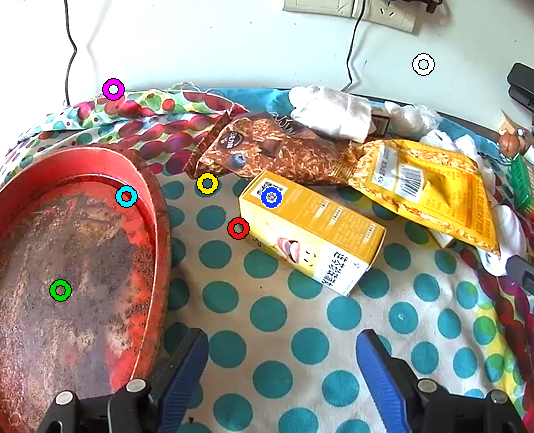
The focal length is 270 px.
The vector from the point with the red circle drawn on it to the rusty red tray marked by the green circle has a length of 16.5 cm.
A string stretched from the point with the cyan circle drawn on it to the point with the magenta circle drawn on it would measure 22.8 cm.
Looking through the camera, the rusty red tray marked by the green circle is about 17.1 cm away.
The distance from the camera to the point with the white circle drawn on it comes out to 29.0 cm.
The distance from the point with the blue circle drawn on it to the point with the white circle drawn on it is 33.4 cm.
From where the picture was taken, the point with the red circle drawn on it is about 20.3 cm away.
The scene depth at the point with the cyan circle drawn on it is 22.7 cm.
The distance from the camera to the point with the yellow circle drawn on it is 23.2 cm.
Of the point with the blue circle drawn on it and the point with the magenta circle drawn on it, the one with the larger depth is the point with the magenta circle drawn on it.
